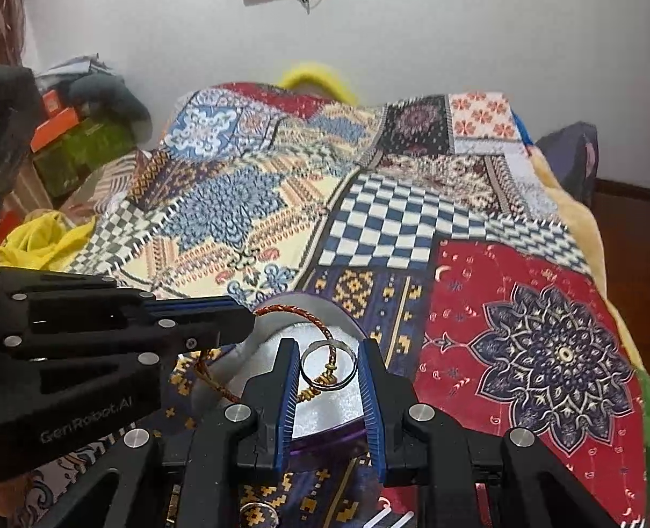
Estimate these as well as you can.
Can you tell how far pixel x=119, y=119 is from the camera?
137.3 cm.
Between pixel x=512, y=252 and pixel x=103, y=255, what's closest to the camera?
Pixel x=512, y=252.
What's the 3D distance pixel x=119, y=119 to pixel x=212, y=399?
178.8 cm.
Would pixel x=410, y=506 be farther from the viewpoint than pixel x=212, y=399? Answer yes or no.
No.
So is pixel x=197, y=58 further from the camera than 72 cm, would you say? Answer yes or no.
Yes.
What's the 3D distance pixel x=512, y=252 to pixel x=103, y=255?
36.7 cm.
How much distance separates the camera from pixel x=343, y=274?
24.0 cm.
